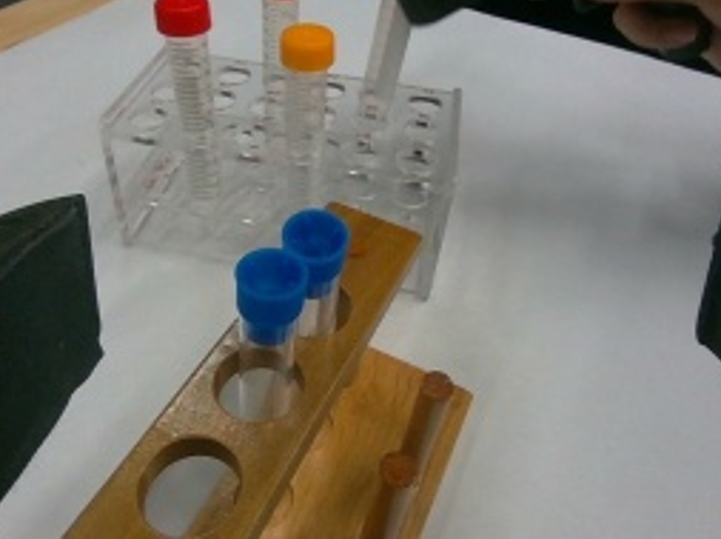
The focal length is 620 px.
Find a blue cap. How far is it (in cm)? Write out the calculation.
Pixel: (269, 272)
Edge pixels: (270, 249), (270, 343)
Size in the image = 343 − 249 = 94 px
True size ≈ 2.2 cm
Distance = focal length × true size / size in the image = 620 × 2.2 / 94 = 14.5 cm
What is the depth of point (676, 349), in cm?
28.3
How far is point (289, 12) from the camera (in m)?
0.276
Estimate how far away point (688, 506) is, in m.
0.228
